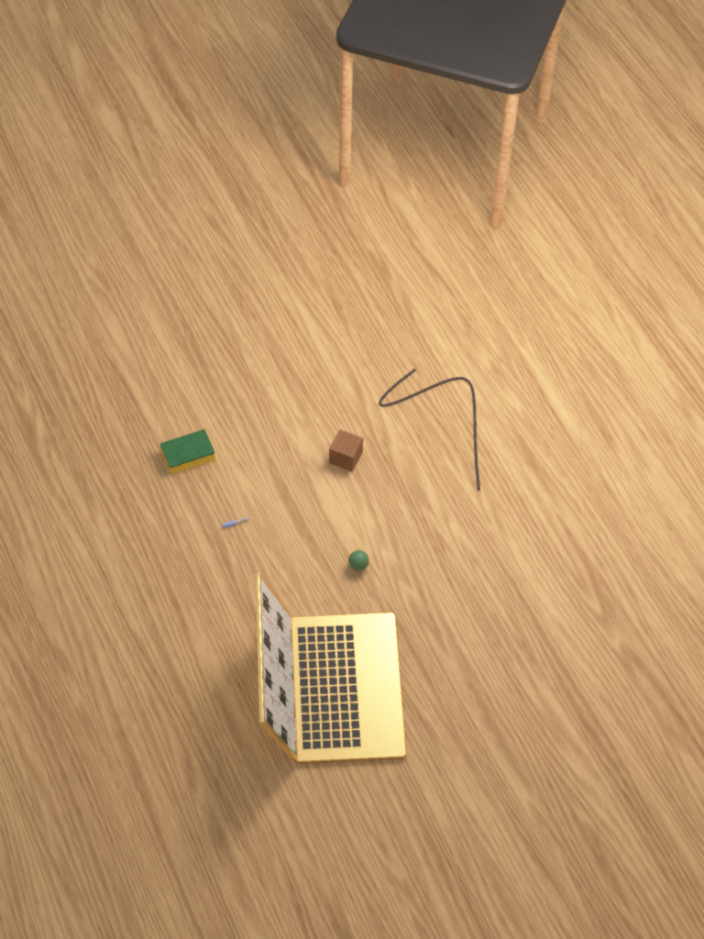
Quick one: depth of the block at 346,450?
(A) 1.62 m
(B) 16.56 m
(C) 3.52 m
(D) 7.63 m
(C)
Along the viewing direction, how far away is the sponge at 188,451?
(A) 0.86 m
(B) 2.21 m
(C) 1.38 m
(D) 3.54 m
(D)
What's the depth of the surface at 381,640 in this frame?
(A) 3.32 m
(B) 1.66 m
(A)
